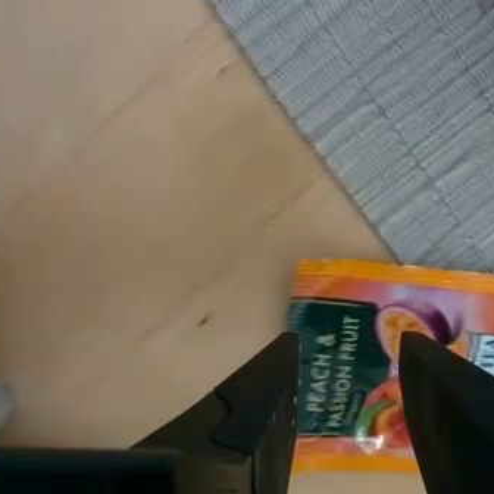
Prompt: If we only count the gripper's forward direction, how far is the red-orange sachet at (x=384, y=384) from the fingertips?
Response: 0.8 inches.

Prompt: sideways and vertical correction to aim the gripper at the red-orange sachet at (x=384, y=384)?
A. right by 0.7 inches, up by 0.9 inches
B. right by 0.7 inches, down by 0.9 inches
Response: B.

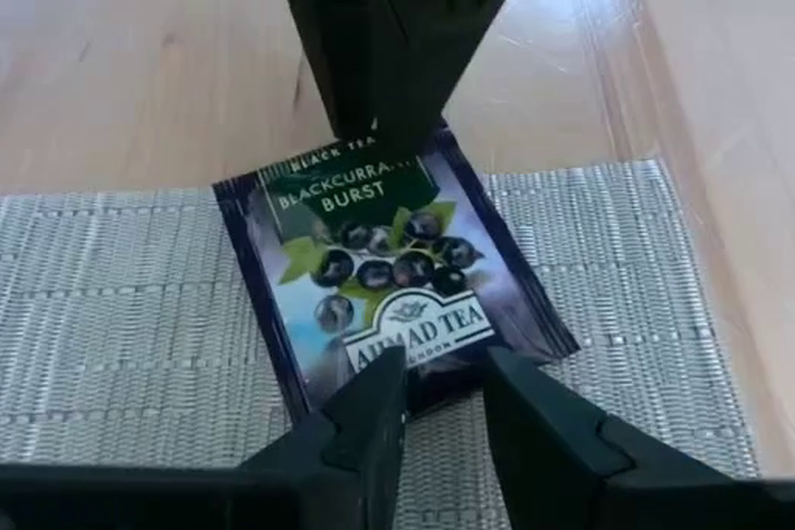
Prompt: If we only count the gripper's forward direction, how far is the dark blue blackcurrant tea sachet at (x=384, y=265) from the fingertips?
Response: 0.7 inches.

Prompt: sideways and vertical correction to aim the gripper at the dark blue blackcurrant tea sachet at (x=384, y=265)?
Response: Left by 0.4 inches, up by 0.7 inches.

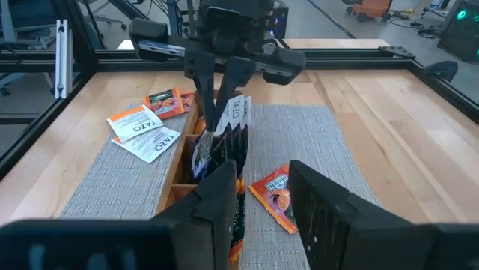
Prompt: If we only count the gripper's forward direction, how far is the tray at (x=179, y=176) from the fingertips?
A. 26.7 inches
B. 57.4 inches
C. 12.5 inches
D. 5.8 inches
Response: D.

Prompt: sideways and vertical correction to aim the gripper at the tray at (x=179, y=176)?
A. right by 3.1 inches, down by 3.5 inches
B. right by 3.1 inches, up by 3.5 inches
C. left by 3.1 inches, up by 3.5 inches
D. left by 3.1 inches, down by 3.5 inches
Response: D.

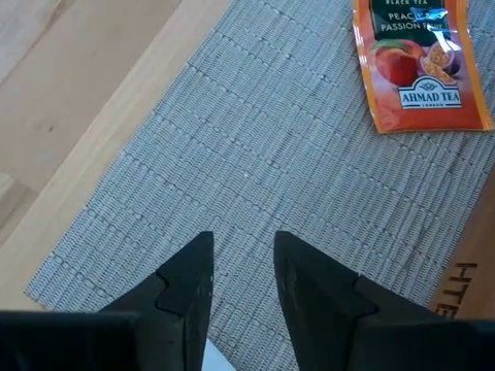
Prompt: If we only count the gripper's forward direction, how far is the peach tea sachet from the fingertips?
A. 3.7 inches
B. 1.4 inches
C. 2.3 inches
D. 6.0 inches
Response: A.

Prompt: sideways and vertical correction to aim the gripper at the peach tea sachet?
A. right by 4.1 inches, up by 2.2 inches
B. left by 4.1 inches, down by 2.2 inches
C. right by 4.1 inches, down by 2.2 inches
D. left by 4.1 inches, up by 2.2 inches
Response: A.

